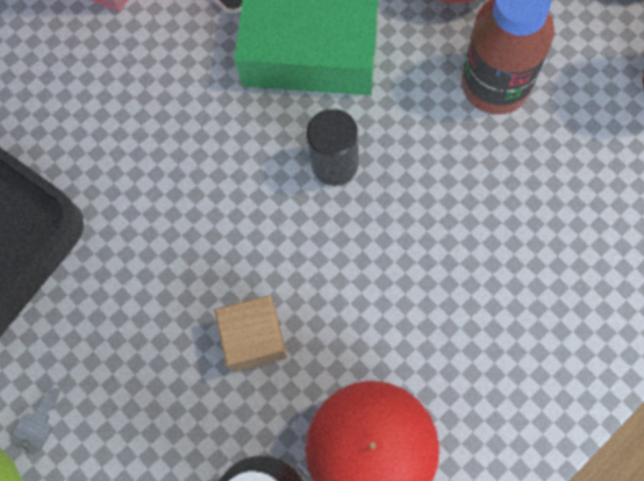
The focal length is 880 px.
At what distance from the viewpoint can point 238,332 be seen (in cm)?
50.4

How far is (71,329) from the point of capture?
0.543 meters

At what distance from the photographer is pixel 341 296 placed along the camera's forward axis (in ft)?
1.773

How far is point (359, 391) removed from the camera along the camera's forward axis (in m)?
0.471

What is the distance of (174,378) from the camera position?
53.2 cm

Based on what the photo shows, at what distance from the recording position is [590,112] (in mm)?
565

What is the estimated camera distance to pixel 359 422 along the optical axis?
45.6 cm

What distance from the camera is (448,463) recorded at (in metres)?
0.512
